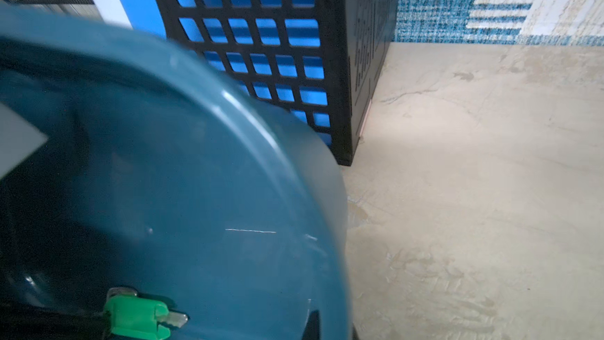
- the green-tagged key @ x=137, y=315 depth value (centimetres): 13.5
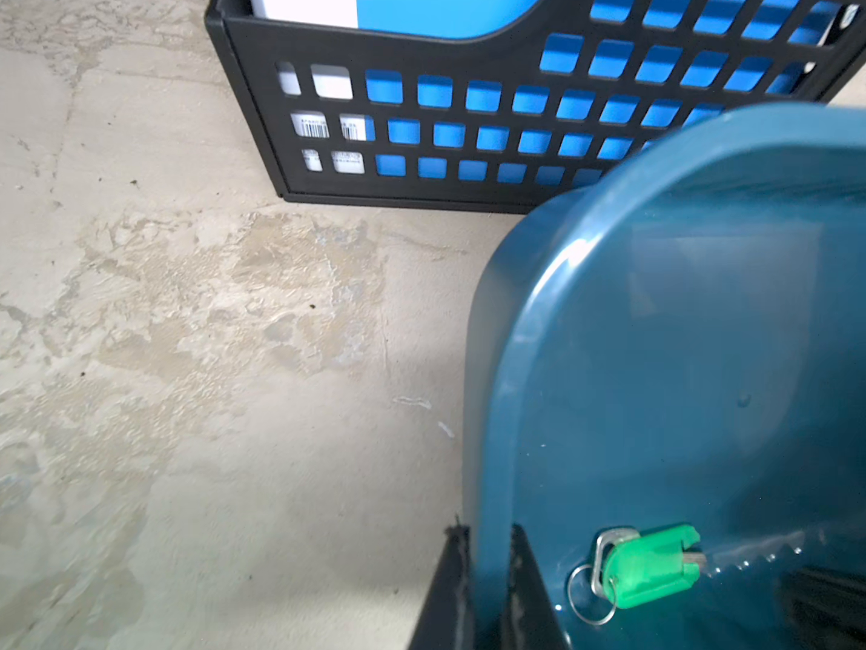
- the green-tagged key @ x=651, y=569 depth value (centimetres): 15.9
